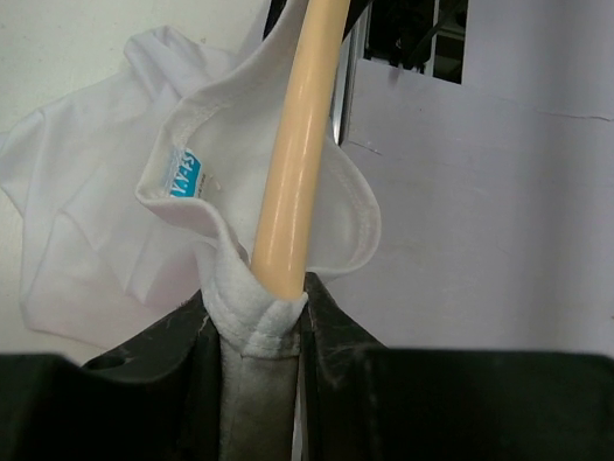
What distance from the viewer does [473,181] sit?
495 mm

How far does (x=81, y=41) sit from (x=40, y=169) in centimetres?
12.7

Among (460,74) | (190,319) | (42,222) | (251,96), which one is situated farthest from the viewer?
(460,74)

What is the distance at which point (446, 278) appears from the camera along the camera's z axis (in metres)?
0.474

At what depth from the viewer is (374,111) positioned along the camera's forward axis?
0.473 meters

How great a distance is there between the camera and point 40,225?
388 mm

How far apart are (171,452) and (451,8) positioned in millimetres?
543

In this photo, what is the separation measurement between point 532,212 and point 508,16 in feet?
0.744

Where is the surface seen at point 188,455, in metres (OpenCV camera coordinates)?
(-0.021, 0.041, 0.081)

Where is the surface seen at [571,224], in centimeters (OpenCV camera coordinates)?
(29.4, -0.7, 52.2)

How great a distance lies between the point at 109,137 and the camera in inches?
16.11

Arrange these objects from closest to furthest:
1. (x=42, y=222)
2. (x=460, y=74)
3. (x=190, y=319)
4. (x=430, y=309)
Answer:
(x=190, y=319) → (x=42, y=222) → (x=430, y=309) → (x=460, y=74)

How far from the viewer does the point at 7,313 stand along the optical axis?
0.375 m

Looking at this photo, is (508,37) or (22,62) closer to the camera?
(22,62)

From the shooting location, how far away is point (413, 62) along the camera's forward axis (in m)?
0.489

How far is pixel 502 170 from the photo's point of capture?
506 mm

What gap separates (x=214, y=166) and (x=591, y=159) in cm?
52.2

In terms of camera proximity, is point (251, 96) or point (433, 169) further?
point (433, 169)

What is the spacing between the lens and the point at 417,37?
48.6cm

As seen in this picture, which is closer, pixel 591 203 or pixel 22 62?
pixel 22 62

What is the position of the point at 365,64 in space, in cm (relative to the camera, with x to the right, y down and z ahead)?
(6.0, -17.1, 47.5)

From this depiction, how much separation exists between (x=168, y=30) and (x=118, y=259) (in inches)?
8.79

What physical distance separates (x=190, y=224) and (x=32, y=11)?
0.398 metres
